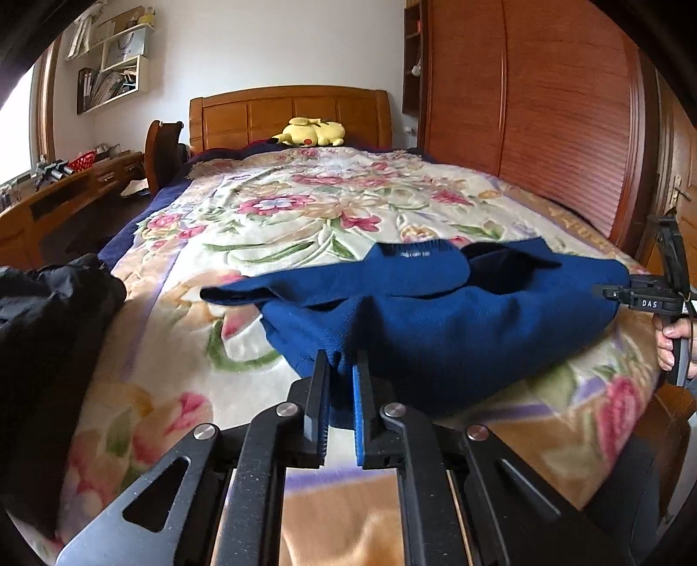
The spot at pixel (225, 338) vs the spot at pixel (345, 386), which is nearer the lens? the spot at pixel (345, 386)
How far does the spot at pixel (140, 445) lie from the point of view of this shot? (in cm) 14.3cm
Could you check which is nearer to the camera, the spot at pixel (113, 330) or the spot at pixel (136, 202)? the spot at pixel (113, 330)
Check which of the spot at pixel (130, 156) and the spot at pixel (135, 285) is farther from the camera. the spot at pixel (130, 156)
